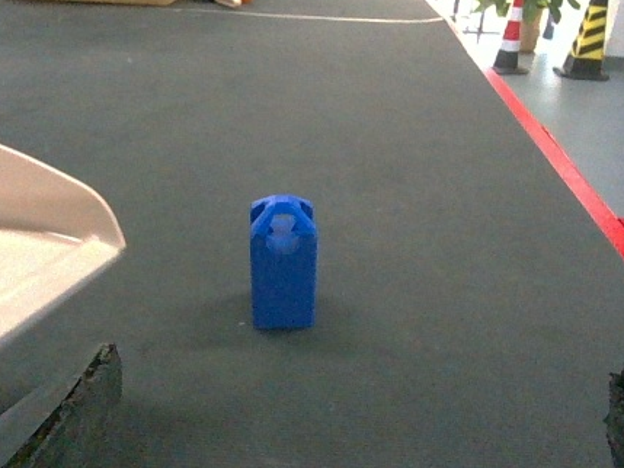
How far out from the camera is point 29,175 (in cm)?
32.4

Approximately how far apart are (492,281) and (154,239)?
0.291 m

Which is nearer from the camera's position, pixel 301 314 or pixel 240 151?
pixel 301 314

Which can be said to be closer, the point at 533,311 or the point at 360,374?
the point at 360,374

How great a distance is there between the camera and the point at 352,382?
0.378 meters

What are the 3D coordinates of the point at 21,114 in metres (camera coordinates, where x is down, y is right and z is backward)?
(-0.166, -0.402, -0.786)

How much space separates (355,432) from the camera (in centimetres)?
34.6

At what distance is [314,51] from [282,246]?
830mm

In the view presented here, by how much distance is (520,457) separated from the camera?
337mm

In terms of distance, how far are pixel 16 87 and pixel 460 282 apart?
74.9cm

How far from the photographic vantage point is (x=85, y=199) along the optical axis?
324 millimetres

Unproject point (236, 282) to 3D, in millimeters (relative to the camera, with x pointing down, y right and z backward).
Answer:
(38, -60, -461)

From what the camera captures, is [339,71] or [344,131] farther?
[339,71]

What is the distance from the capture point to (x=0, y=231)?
0.335 meters

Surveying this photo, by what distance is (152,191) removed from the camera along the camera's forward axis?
1.967ft

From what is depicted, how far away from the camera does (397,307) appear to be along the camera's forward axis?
1.467 feet

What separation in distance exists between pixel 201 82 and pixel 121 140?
0.853ft

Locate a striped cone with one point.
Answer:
(586, 32)
